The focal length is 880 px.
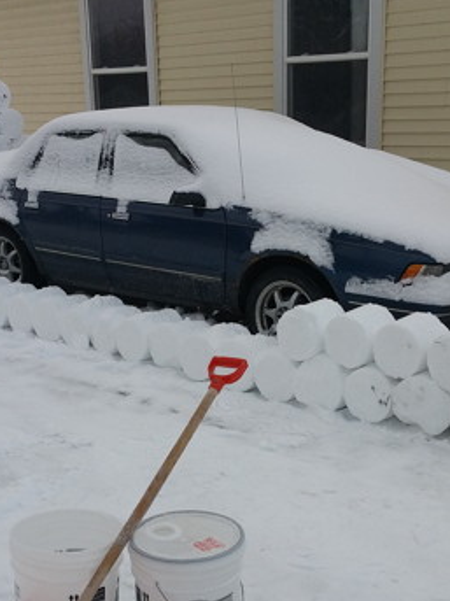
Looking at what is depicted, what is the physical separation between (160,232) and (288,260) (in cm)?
101

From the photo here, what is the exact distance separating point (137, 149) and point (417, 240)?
2299 mm

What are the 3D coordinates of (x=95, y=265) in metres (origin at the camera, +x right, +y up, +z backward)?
(-0.97, 0.26, -6.55)

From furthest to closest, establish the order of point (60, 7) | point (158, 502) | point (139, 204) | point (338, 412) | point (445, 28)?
point (60, 7), point (445, 28), point (139, 204), point (338, 412), point (158, 502)

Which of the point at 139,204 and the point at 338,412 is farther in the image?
the point at 139,204

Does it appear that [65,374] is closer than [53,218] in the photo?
Yes

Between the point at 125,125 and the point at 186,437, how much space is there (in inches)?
165

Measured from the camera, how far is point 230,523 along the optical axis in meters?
2.61

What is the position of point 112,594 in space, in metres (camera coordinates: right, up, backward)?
(-0.34, -0.90, -2.62)

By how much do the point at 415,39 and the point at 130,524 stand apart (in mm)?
6400

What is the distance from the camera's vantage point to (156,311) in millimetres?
6387

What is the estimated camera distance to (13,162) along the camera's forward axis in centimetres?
723

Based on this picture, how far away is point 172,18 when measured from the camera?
9581 mm

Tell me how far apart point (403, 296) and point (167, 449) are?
1.64 meters

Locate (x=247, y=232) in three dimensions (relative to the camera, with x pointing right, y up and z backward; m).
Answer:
(0.14, 0.43, -5.60)

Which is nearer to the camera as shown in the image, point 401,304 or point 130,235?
point 401,304

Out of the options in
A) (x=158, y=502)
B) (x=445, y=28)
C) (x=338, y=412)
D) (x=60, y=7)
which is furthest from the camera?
(x=60, y=7)

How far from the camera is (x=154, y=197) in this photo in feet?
20.1

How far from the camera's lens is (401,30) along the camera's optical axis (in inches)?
312

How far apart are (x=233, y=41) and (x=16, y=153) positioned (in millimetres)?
2948

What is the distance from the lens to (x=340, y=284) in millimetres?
5216

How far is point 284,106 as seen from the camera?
883cm

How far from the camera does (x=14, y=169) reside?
7184 mm
